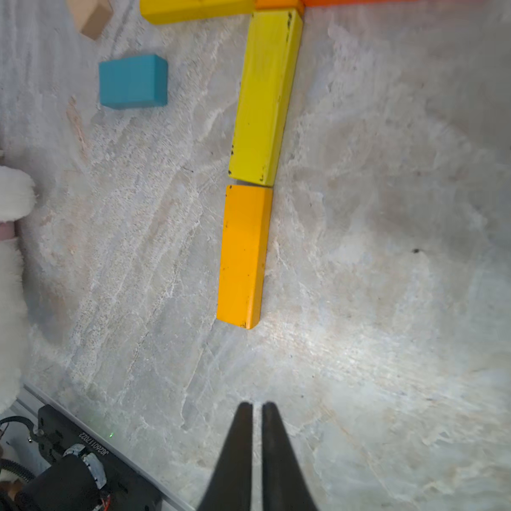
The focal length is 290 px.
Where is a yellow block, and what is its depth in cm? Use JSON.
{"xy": [274, 39], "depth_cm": 16.6}
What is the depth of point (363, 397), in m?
0.184
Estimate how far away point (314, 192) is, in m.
0.182
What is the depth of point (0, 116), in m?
0.322
